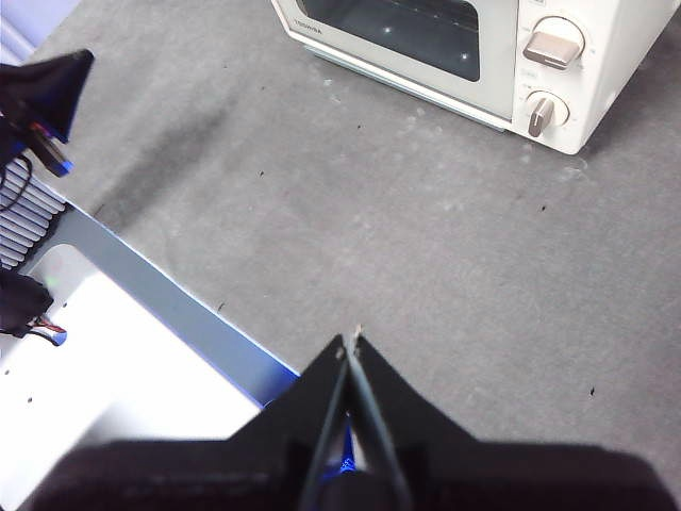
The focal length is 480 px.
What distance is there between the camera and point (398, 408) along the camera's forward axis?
90 millimetres

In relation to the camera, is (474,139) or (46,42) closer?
(474,139)

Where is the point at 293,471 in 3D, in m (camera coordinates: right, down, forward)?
(-0.007, 0.027, 0.061)

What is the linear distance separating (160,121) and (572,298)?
53.1cm

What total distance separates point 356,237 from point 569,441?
0.843 feet

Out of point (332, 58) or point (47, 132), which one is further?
point (332, 58)

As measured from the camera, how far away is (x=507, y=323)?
0.42 meters

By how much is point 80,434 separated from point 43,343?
12.1cm

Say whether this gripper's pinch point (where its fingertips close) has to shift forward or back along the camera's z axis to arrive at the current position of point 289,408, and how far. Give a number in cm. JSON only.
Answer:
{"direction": "back", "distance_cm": 4.5}

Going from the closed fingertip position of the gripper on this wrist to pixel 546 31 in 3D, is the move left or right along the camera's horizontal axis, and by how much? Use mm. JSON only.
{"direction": "right", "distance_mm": 135}

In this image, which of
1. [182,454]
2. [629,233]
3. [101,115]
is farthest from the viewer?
[101,115]

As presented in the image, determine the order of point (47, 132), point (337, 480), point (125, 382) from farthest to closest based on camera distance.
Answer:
point (125, 382) > point (47, 132) > point (337, 480)

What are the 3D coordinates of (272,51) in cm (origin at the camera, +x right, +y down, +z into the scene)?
(-9.9, -26.3, 62.5)

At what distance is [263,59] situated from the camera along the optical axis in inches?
24.57

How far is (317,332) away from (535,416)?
0.20m

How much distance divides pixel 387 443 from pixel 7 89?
0.48 meters

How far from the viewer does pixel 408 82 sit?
0.51m

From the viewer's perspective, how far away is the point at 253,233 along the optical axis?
1.720ft

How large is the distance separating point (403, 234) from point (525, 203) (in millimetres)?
118

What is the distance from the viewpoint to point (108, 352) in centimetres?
50.9

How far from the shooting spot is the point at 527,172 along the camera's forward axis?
0.47 m

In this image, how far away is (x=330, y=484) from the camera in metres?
0.08

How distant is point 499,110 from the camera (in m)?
0.45

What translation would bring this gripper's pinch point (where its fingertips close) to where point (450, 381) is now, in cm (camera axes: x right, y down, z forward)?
(8.7, 8.4, 27.9)

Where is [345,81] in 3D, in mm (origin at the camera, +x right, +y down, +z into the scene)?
(-5, -206, 574)

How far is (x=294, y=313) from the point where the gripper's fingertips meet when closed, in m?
0.35

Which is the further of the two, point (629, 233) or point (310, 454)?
point (629, 233)
